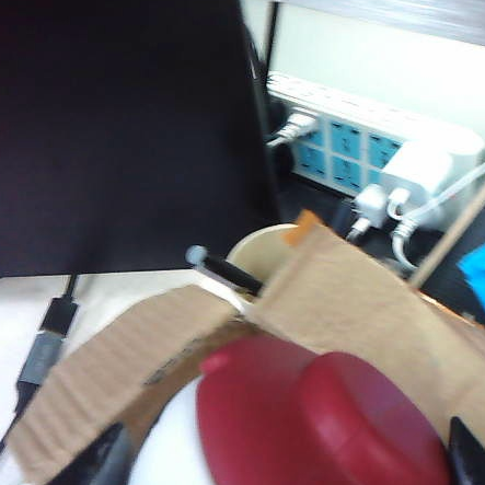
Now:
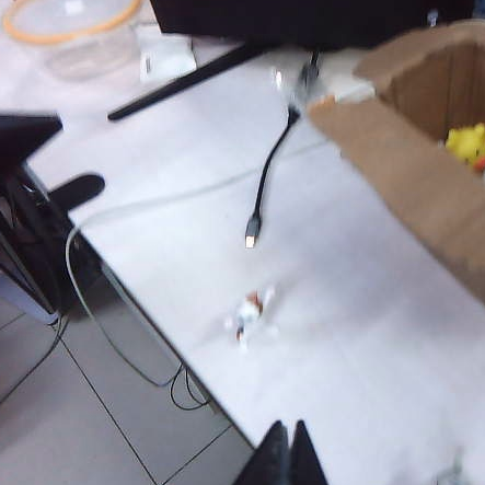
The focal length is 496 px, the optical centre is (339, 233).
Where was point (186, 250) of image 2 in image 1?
out of view
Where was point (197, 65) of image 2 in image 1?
out of view
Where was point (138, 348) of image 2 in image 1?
out of view
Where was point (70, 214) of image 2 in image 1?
out of view
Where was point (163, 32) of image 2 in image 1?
out of view
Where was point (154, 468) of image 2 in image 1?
out of view
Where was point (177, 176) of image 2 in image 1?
out of view
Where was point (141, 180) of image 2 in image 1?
out of view
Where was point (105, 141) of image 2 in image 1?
out of view
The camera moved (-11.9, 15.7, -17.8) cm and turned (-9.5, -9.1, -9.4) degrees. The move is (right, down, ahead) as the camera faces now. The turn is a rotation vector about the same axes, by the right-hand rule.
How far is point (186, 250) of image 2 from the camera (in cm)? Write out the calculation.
In image 1: out of view, so can't triangulate
Depth: about 46.7 cm
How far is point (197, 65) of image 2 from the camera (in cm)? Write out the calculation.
In image 1: out of view, so can't triangulate
Depth: about 64.9 cm
